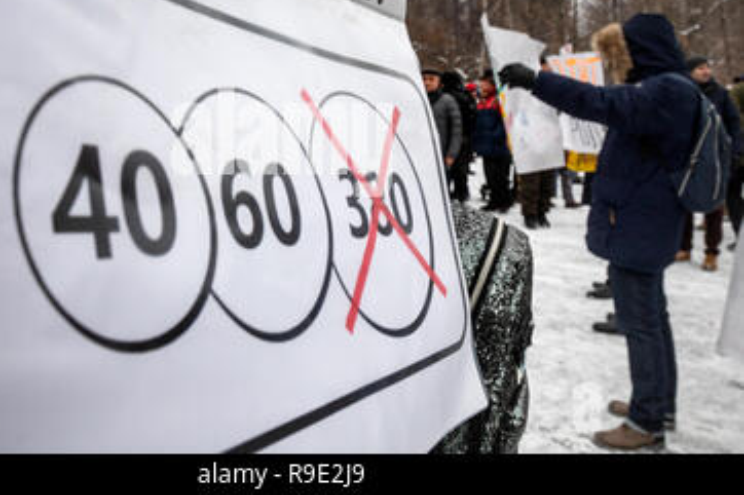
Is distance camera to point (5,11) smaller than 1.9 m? Yes.
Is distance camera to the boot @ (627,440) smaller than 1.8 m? No.
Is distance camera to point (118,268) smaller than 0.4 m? No.
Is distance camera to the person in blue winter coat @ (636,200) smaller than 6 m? Yes.
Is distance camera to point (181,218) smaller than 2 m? Yes.
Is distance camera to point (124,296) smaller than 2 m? Yes.
